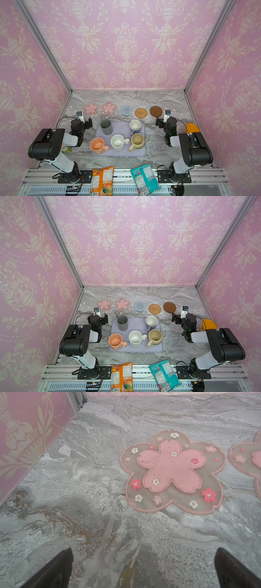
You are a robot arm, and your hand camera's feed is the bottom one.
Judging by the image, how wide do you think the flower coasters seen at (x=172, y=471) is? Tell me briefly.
The width across the flower coasters seen at (x=172, y=471) works out to 0.126 m.
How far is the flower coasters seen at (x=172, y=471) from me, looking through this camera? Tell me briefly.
The depth of the flower coasters seen at (x=172, y=471) is 0.205 m.
